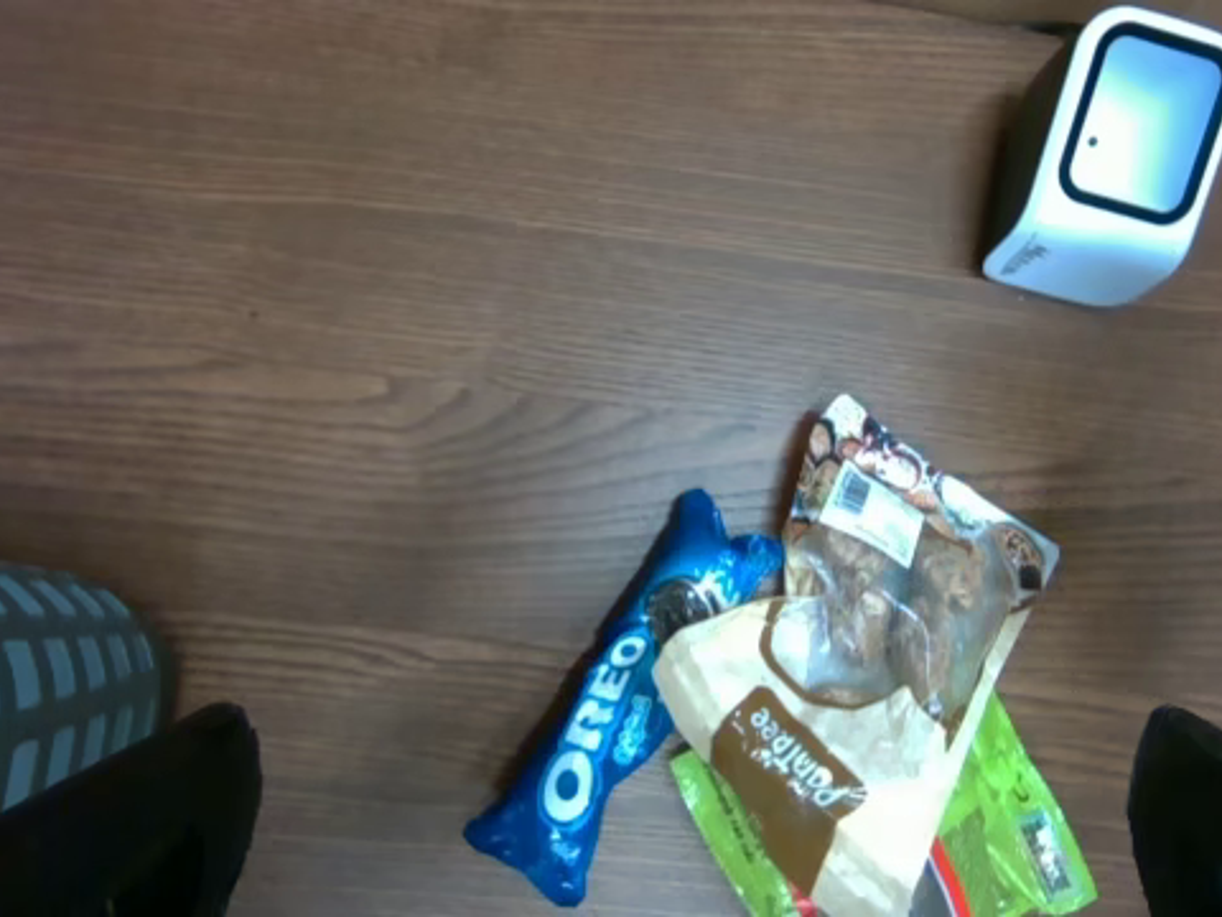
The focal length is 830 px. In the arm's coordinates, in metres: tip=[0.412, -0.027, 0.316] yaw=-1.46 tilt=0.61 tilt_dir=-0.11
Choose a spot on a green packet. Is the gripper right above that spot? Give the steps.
Green packet: at (1004, 869)
Where the gripper would land: (581, 619)
Gap right in the image ≈ 0.207 m
Gap up in the image ≈ -0.119 m
Image right, in the arm's axes = (cos(yaw), sin(yaw)) = (cos(-1.46), sin(-1.46)) = (0.111, -0.994)
Image up, in the arm's axes = (-sin(yaw), cos(yaw)) = (0.994, 0.111)
Move = gap right × image right + gap up × image up = 0.207 × (0.111, -0.994) + (-0.119) × (0.994, 0.111) = (-0.095, -0.219) m
Goal = tip + move = (0.412, -0.027) + (-0.095, -0.219) = (0.317, -0.246) m
Length of the move = √((-0.095)² + (-0.219)²) = 0.239 m
Lined up (within 0.02 m)? 0.239 ≥ 0.02, so no
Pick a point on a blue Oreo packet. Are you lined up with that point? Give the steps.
Blue Oreo packet: at (535, 829)
Where the gripper would land: (581, 619)
Gap right in the image ≈ -0.019 m
Gap up in the image ≈ -0.088 m
Image right, in the arm's axes = (cos(yaw), sin(yaw)) = (cos(-1.46), sin(-1.46)) = (0.111, -0.994)
Image up, in the arm's axes = (-sin(yaw), cos(yaw)) = (0.994, 0.111)
Move = gap right × image right + gap up × image up = -0.019 × (0.111, -0.994) + (-0.088) × (0.994, 0.111) = (-0.090, 0.009) m
Goal = tip + move = (0.412, -0.027) + (-0.090, 0.009) = (0.322, -0.018) m
Length of the move = √((-0.090)² + 0.009²) = 0.090 m
Lined up (within 0.02 m)? 0.090 ≥ 0.02, so no
